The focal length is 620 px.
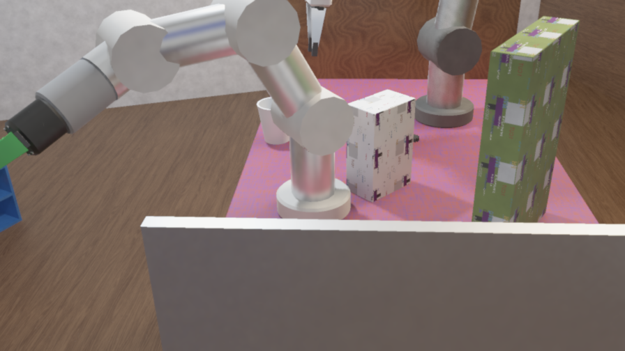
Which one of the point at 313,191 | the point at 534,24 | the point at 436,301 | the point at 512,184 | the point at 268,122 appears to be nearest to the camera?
the point at 436,301

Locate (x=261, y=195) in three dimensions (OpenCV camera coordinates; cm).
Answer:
(-9.0, 3.5, 109.9)

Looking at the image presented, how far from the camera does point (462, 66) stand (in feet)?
4.24

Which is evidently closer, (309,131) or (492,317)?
(492,317)

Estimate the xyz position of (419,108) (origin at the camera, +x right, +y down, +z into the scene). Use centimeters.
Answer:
(23.6, -14.7, 136.3)

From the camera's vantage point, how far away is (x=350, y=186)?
109.7 centimetres

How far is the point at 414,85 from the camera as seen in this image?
159.7 centimetres

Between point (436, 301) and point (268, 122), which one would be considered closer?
point (436, 301)

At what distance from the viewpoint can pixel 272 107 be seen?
3.239ft

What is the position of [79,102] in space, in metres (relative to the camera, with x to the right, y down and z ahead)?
(-0.303, -0.095, 0.803)

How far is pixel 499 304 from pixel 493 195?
7.80 inches

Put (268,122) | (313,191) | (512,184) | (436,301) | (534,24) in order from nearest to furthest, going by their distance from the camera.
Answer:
(436,301) → (512,184) → (534,24) → (313,191) → (268,122)

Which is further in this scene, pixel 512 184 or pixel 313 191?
pixel 313 191

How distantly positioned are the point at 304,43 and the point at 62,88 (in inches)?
35.56

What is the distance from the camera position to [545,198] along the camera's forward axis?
997 millimetres

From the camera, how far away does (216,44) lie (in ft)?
2.76

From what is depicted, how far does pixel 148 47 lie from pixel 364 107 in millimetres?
362

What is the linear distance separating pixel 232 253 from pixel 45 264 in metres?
2.01

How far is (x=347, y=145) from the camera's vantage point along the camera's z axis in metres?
1.07

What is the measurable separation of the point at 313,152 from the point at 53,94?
371 millimetres

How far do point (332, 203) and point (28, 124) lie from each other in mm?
462

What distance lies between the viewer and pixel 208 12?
2.758 ft

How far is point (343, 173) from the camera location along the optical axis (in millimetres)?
1169
